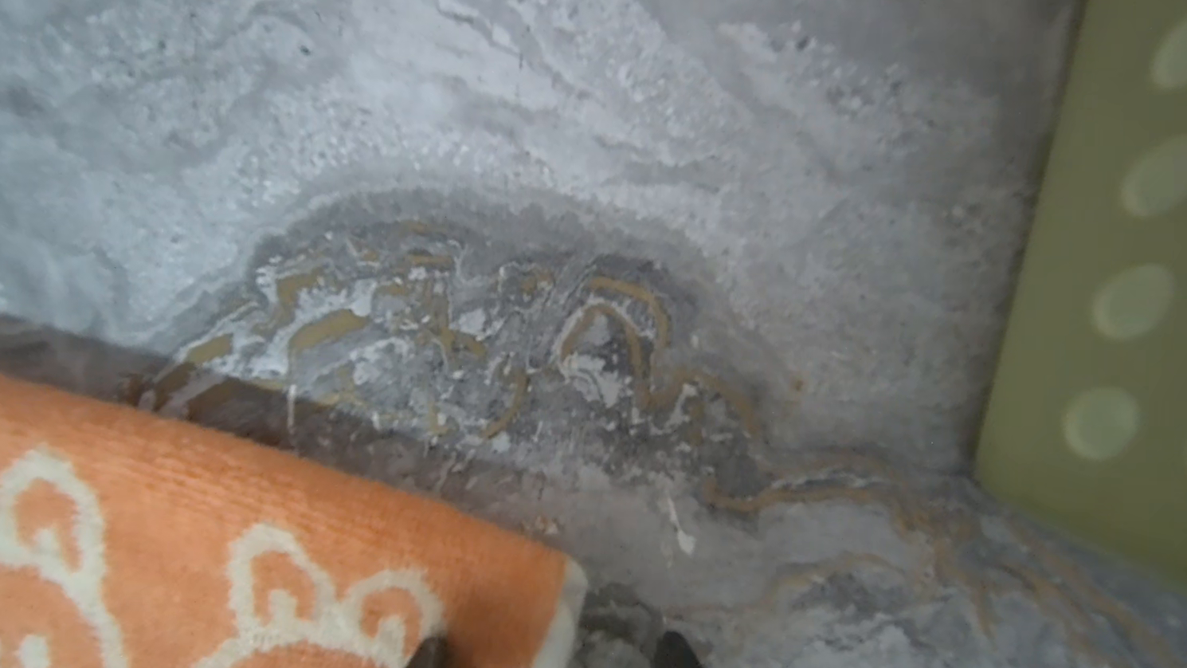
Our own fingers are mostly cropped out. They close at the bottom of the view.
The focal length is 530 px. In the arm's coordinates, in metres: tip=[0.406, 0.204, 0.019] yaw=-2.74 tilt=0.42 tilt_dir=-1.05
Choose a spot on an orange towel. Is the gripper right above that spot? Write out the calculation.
Orange towel: pixel (128, 610)
Spot straight below the gripper: (548, 665)
Offset right in the picture ≈ -0.073 m
Offset up in the picture ≈ 0.009 m
Picture right, in the arm's axes = (cos(yaw), sin(yaw)) = (cos(-2.74), sin(-2.74)) = (-0.920, -0.391)
Picture up, in the arm's axes = (-sin(yaw), cos(yaw)) = (0.391, -0.920)
Move = offset right * picture right + offset up * picture up = -0.073 * (-0.920, -0.391) + 0.009 * (0.391, -0.920) = (0.071, 0.020) m
New position = tip + move = (0.406, 0.204) + (0.071, 0.020) = (0.477, 0.224) m
Length of the move = sqrt(0.071^2 + 0.020^2) = 0.074 m
Lined up (within 0.02 m)? 0.074 >= 0.02, so no
